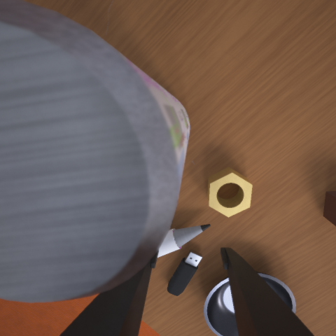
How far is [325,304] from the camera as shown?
18.8 cm

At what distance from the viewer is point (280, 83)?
0.142 meters

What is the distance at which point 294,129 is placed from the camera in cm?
14.9

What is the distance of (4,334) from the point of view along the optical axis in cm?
131.2

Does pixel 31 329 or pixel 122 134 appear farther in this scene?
pixel 31 329

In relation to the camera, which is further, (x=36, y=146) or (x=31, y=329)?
(x=31, y=329)

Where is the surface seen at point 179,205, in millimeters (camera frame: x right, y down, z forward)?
(10, 33, 178)

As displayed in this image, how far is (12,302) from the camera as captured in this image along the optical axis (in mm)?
1234

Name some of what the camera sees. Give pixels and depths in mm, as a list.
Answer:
- can (62, 156): 32 mm
- USB stick (184, 273): 185 mm
- nut (235, 202): 161 mm

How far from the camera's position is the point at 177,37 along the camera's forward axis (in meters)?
0.144

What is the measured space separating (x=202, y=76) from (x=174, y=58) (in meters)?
0.024

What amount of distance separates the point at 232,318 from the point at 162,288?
0.077m

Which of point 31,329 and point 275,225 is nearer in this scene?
point 275,225

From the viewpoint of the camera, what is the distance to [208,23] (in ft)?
0.456

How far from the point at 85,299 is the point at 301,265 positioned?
4.299 ft

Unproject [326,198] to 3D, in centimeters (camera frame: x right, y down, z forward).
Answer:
(13.4, 2.6, 15.8)

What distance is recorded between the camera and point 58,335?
4.171 ft

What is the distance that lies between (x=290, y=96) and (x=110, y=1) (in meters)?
0.143
